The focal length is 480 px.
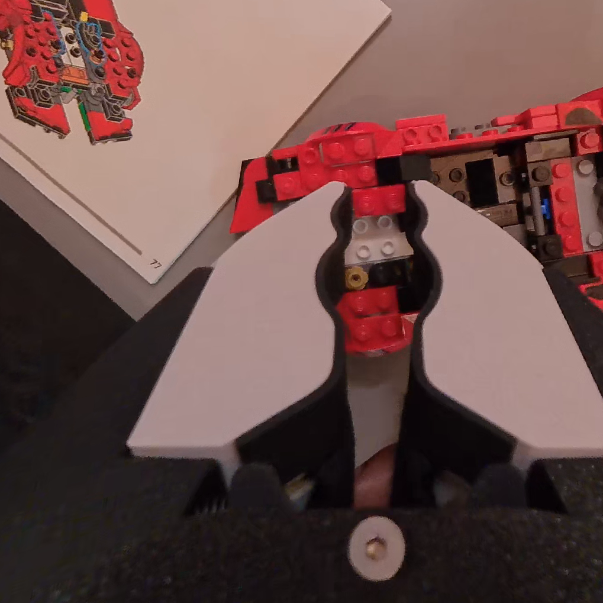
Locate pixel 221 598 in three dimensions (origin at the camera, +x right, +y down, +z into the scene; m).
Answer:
(-0.007, 0.028, 0.054)

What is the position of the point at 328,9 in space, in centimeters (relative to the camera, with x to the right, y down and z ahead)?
(0.9, -10.2, 15.1)

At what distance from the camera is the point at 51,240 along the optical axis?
0.596 feet

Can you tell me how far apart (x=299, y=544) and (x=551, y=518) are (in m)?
0.027

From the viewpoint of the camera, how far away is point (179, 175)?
0.558ft

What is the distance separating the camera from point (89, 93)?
6.63 inches

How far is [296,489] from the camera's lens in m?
0.180

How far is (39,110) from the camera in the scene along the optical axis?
17.2 cm

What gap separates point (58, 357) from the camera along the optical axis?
0.170 m

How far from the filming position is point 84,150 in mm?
173

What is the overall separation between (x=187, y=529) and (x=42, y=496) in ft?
0.070

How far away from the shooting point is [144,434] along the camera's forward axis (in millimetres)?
74

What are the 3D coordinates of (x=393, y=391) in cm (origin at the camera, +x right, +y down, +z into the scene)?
(3.5, 3.1, 17.6)

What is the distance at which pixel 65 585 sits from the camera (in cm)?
6.1
